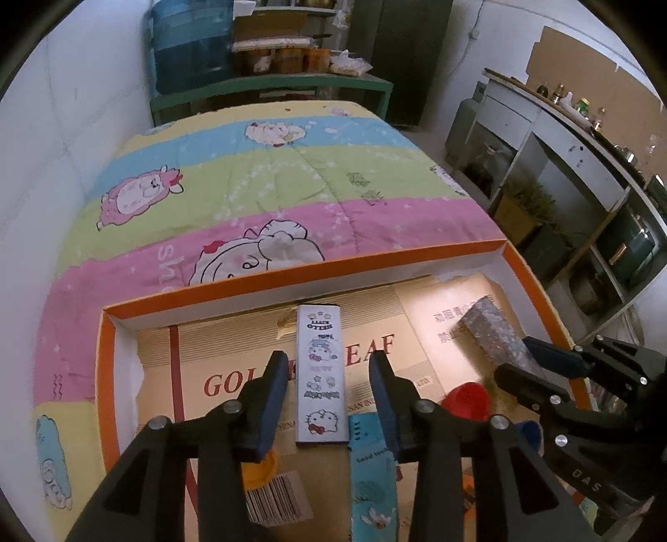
the depth at the point at (186, 128)? Answer in a sentence.
=> Looking through the camera, the point at (186, 128) is about 31.9 cm away.
Between the point at (405, 294) and the point at (151, 121), which is nearer the lens? Answer in a sentence.
=> Measured from the camera, the closer of the point at (151, 121) and the point at (405, 294) is the point at (405, 294).
Distance, the point at (224, 497) to the point at (202, 306)? Answer in a sentence.
=> The vector from the point at (224, 497) to the point at (202, 306) has a length of 10.9 cm.
